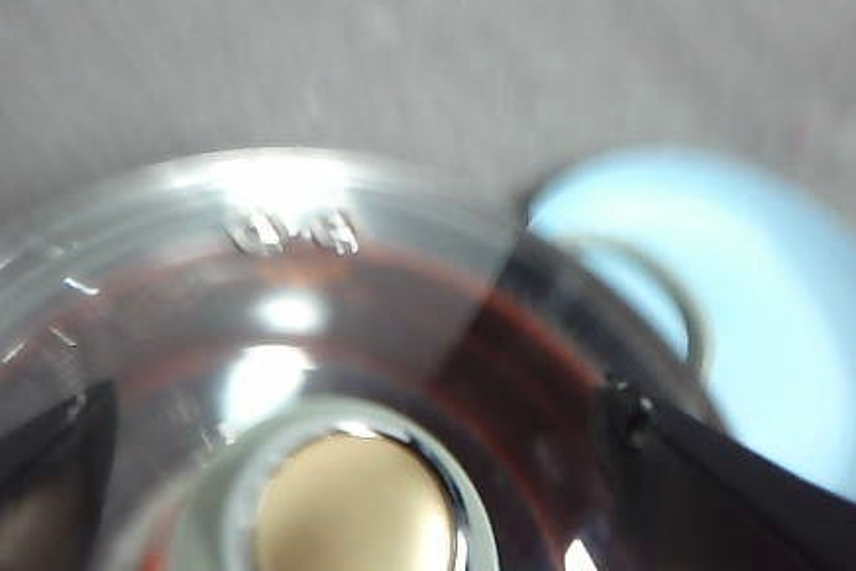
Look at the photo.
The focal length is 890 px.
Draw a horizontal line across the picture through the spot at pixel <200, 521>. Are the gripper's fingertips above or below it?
Above.
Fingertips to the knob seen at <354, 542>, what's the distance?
3.9 centimeters.
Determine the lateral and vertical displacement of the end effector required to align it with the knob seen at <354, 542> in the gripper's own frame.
0.1 centimeters left / 3.7 centimeters down.
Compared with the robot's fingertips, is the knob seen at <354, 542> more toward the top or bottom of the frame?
Bottom.
